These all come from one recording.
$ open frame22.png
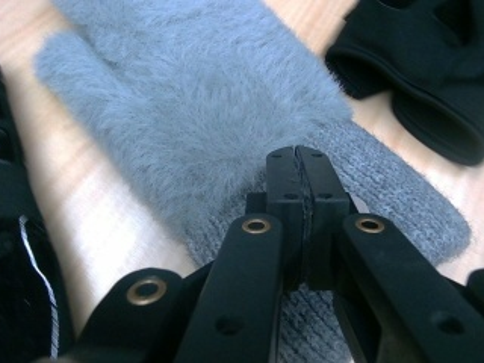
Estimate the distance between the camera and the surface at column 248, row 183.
The depth is 124 millimeters.

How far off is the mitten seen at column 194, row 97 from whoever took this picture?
Its depth is about 142 millimeters.

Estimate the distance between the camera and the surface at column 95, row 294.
About 123 millimeters from the camera.

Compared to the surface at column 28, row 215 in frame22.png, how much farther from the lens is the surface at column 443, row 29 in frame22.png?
My estimate is 24 millimeters.

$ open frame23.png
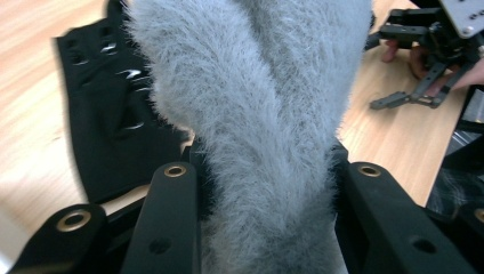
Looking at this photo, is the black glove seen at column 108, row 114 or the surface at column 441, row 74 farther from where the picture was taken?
That would be the surface at column 441, row 74.

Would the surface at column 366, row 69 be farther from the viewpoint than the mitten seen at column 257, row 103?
Yes

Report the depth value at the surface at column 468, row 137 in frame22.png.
Maybe 128 millimeters.

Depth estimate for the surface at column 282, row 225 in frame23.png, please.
The camera is 78 millimeters from the surface at column 282, row 225 in frame23.png.

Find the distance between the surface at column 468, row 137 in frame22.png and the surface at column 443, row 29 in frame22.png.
Close to 57 millimeters.

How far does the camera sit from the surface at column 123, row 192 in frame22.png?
I'd say 137 millimeters.

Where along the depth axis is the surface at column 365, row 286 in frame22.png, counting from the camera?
Around 61 millimeters.

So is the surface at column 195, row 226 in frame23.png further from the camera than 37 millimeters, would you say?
Yes

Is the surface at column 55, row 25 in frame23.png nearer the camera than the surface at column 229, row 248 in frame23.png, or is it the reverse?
That's the surface at column 229, row 248 in frame23.png.

